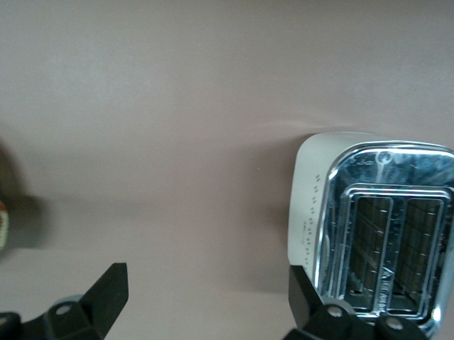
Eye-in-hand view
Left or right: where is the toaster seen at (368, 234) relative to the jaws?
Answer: right
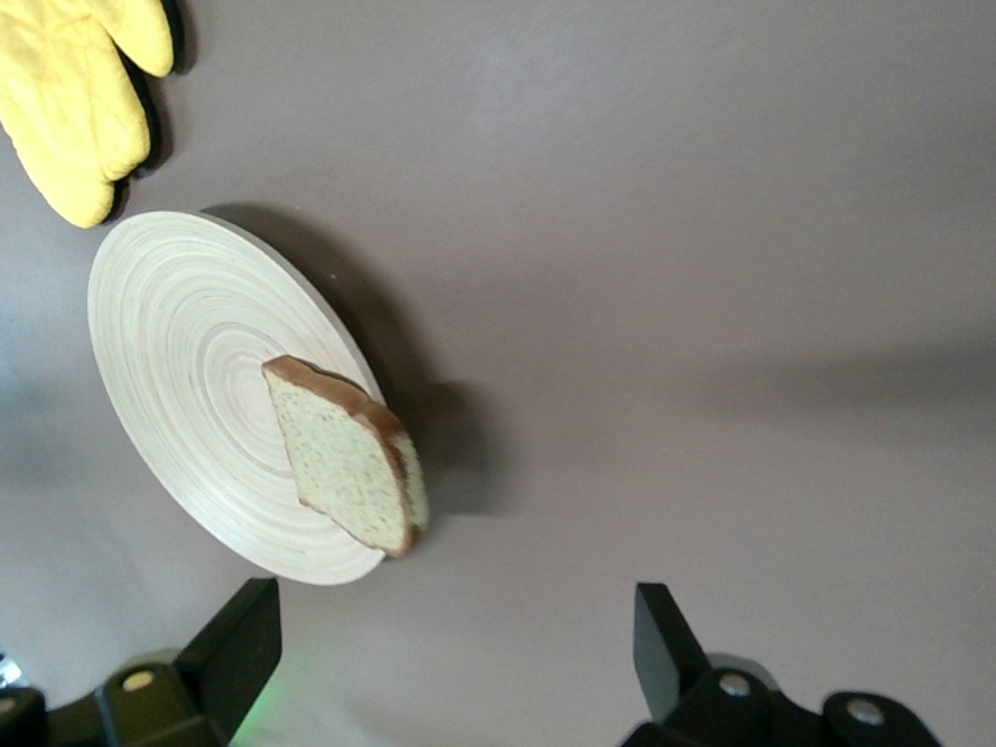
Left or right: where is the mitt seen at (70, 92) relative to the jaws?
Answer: left
